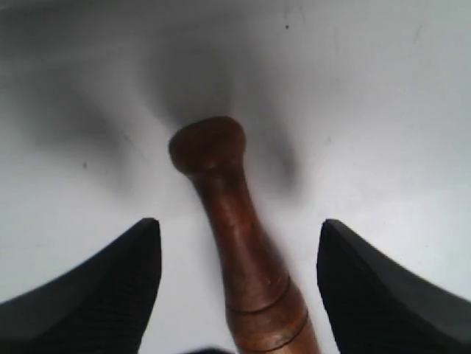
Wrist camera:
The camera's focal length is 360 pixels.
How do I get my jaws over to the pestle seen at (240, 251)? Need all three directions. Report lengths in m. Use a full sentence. The displacement from the fingertips to the pestle seen at (240, 251) in the end-effector frame is 0.000 m to the right, 0.002 m up and 0.005 m forward.
